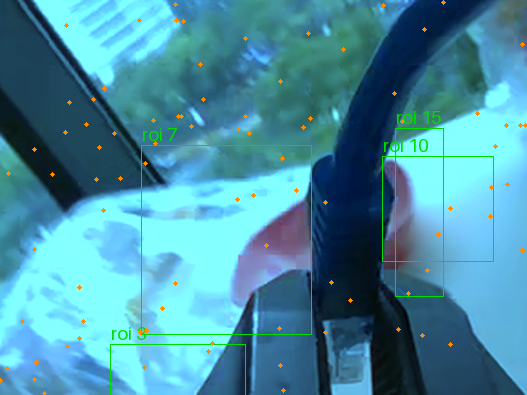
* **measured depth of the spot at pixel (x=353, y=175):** 77 mm.
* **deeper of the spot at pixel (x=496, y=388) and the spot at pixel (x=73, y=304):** The spot at pixel (x=73, y=304).
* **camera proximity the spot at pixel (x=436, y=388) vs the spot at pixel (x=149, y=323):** The spot at pixel (x=436, y=388).
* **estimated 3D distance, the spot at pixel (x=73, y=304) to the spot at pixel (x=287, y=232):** 233 mm.
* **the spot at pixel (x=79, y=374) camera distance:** 548 mm.
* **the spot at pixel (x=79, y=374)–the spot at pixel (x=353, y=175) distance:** 514 mm.
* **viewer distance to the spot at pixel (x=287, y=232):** 502 mm.
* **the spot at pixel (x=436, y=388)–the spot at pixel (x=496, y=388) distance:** 6 mm.
